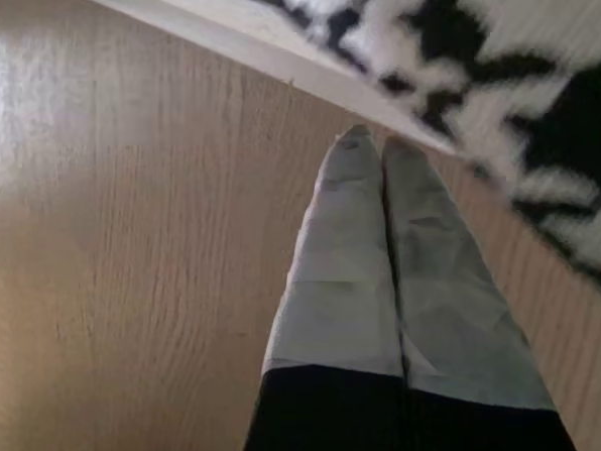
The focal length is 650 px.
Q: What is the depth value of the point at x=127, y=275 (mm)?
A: 481
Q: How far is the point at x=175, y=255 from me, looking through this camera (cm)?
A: 43.5
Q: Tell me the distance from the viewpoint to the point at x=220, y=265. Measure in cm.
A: 41.1
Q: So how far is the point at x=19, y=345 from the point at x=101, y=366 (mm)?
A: 139
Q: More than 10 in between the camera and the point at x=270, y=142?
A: yes
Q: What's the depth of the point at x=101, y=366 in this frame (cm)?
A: 55.1
